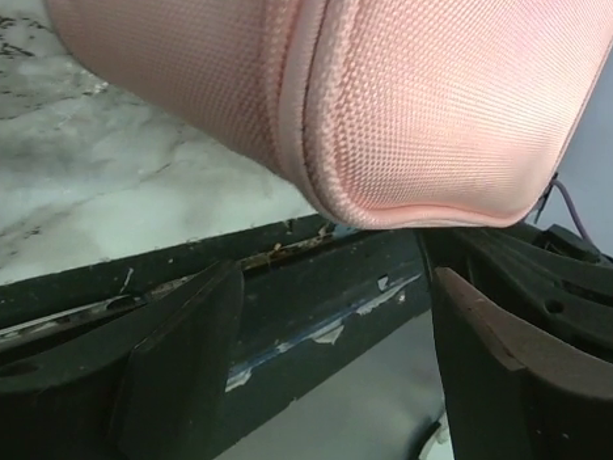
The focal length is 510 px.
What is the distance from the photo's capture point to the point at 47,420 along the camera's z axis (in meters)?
0.060

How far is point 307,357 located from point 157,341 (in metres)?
0.274

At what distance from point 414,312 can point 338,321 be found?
167mm

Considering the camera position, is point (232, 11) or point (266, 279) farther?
point (266, 279)

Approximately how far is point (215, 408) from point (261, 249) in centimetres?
15.3

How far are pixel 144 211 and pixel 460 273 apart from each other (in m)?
0.151

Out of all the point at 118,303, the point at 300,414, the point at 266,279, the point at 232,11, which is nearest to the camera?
the point at 232,11

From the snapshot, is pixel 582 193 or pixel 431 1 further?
pixel 582 193

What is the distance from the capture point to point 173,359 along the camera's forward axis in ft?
0.320

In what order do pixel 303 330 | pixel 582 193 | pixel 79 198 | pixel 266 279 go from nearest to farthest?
1. pixel 79 198
2. pixel 266 279
3. pixel 303 330
4. pixel 582 193

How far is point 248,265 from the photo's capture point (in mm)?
275

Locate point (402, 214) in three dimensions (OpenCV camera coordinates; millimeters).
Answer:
(23, -4, 123)

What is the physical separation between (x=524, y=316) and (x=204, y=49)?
198 millimetres

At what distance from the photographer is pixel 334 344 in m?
0.380

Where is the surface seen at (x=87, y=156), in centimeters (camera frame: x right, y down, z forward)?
(-6.8, -2.3, 16.5)

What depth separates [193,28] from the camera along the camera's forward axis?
0.097 metres

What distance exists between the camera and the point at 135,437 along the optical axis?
0.082 metres

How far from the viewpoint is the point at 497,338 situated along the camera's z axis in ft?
0.287

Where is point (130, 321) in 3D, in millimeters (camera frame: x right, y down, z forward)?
(-33, 18, 102)

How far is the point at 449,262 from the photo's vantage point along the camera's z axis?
25.4 centimetres

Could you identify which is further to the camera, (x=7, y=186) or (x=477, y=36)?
(x=7, y=186)

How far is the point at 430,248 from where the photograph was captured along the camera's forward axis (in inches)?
10.13

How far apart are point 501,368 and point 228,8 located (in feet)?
0.245
